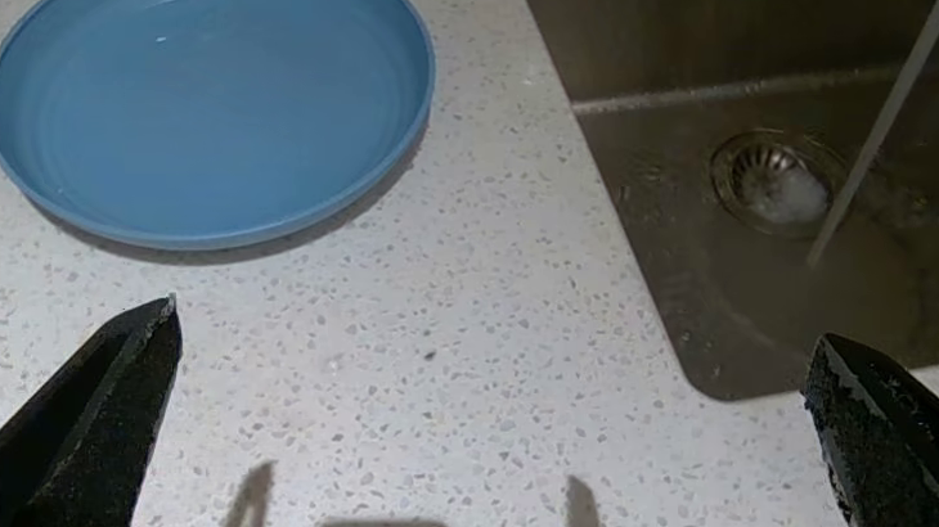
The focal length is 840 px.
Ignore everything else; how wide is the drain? 10.2 centimeters.
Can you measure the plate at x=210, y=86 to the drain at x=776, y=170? 50.9 centimeters.
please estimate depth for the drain 71.1 centimeters.
